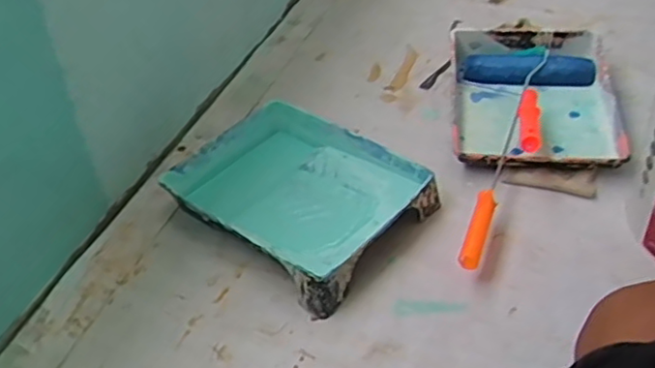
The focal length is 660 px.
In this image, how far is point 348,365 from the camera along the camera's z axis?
792 mm

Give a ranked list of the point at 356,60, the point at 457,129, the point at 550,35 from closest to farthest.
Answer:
the point at 457,129 → the point at 550,35 → the point at 356,60

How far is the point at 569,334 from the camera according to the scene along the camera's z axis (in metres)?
0.791

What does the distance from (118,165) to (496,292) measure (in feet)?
1.926

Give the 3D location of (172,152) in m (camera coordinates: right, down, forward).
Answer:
(-0.265, -0.054, 1.124)

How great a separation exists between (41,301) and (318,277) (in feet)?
1.286

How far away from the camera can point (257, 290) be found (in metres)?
0.895

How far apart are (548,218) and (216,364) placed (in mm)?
510

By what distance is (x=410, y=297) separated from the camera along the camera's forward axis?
86.1 centimetres

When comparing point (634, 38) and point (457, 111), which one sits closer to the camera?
point (457, 111)

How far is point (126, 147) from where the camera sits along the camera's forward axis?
40.44 inches

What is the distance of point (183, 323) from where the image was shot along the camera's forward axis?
0.864 m

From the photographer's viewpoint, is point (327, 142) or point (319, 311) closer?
point (319, 311)

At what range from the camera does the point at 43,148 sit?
2.795 feet

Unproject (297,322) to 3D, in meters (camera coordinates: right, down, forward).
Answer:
(-0.039, 0.180, 0.848)

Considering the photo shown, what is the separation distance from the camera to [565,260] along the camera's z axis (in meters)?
0.896

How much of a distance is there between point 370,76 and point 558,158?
1.320ft

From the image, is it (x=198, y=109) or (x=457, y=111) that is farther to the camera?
(x=198, y=109)

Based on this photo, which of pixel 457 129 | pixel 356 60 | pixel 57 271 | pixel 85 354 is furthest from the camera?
pixel 356 60

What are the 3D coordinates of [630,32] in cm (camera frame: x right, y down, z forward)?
(57.4, -28.7, 124.0)

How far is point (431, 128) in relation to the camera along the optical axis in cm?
112.9

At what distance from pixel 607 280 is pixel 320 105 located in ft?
1.955

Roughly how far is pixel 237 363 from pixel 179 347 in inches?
3.25
